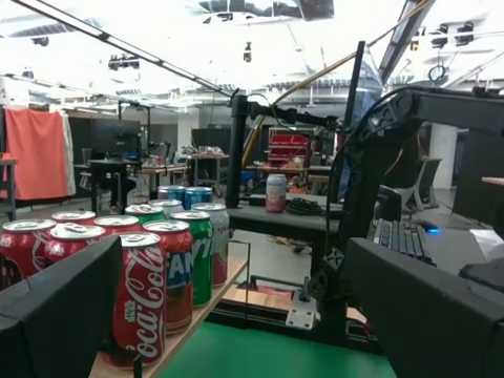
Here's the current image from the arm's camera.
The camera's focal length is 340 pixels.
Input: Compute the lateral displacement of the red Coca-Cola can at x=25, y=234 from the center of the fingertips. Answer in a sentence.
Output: Lining my fingers up with the red Coca-Cola can at x=25, y=234 takes a sideways move of 7.8 inches left.
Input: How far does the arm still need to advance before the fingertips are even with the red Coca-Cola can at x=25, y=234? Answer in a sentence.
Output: The gripper's remaining advance to be level with the red Coca-Cola can at x=25, y=234 is 8.7 inches.
